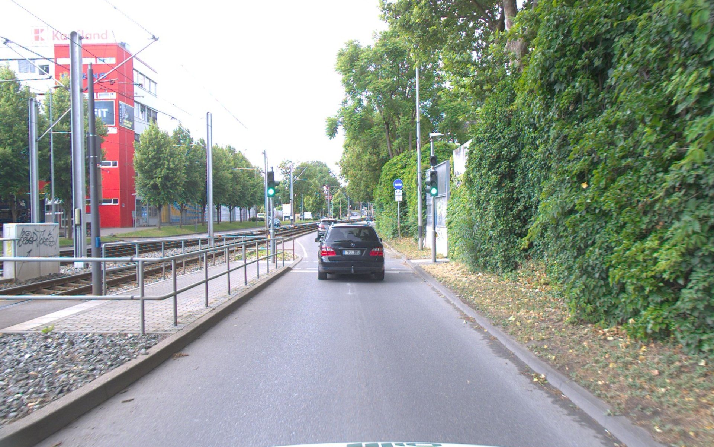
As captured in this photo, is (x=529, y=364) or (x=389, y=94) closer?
(x=529, y=364)

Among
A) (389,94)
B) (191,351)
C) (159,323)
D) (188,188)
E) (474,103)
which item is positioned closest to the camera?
(191,351)

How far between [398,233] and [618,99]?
31.8 metres

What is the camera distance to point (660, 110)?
505 cm

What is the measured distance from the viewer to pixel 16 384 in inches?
204

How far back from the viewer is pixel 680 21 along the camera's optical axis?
4.36 metres

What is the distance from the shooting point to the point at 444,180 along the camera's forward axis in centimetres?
2454

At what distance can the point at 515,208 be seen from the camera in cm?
1320

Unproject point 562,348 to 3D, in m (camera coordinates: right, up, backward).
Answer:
(2.25, -1.39, -6.79)

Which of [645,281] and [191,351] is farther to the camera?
[191,351]

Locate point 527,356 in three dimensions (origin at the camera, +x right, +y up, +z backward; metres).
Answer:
(1.89, -1.49, -6.90)

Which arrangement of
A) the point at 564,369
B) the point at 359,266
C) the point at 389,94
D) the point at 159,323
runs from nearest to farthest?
the point at 564,369
the point at 159,323
the point at 359,266
the point at 389,94

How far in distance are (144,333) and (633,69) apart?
6.12m

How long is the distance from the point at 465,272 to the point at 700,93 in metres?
11.6

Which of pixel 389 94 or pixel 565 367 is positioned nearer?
pixel 565 367

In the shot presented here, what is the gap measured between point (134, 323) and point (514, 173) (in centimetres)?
889

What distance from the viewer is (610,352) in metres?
6.25

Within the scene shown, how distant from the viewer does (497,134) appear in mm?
13482

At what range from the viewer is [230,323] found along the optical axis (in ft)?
30.3

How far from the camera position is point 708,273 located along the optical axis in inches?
190

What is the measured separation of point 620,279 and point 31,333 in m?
7.04

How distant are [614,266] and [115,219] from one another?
78.2 meters

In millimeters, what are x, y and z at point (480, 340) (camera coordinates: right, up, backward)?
(1570, -1538, -8039)
